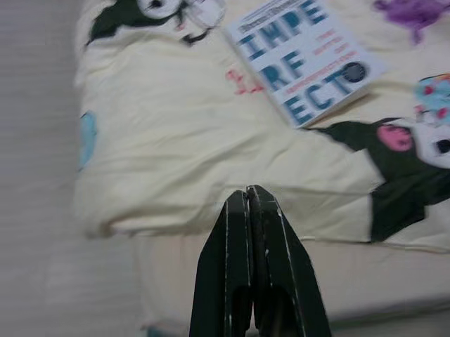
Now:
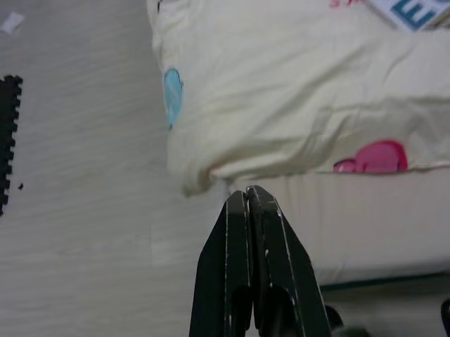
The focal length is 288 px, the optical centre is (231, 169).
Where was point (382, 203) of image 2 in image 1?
hidden
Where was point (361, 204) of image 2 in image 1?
hidden
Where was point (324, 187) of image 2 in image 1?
hidden
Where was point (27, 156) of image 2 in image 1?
out of view
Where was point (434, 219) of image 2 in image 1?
hidden
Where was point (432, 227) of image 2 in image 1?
hidden
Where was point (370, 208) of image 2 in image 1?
hidden
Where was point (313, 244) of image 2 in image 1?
hidden
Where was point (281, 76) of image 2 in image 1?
[187, 148]
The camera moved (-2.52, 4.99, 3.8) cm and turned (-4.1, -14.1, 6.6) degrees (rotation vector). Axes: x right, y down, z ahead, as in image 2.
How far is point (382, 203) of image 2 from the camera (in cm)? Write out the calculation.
In image 1: hidden, so can't triangulate
Estimated depth ≈ 30.7 cm
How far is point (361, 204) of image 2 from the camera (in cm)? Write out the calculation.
In image 1: hidden, so can't triangulate
Estimated depth ≈ 31.2 cm
